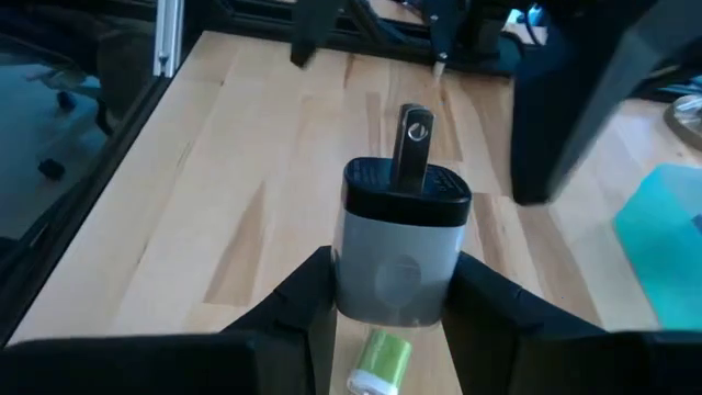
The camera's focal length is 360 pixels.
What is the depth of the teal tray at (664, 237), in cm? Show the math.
Physical size ≈ 12.9 cm
Opposite edges: (657, 166), (657, 318)
Size in the image = 318 − 166 = 152 px
Depth = focal length × physical size / size in the image = 360 × 12.9 / 152 = 30.6 cm
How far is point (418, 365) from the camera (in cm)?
23.8
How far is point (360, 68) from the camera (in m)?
0.451
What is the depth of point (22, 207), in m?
1.154
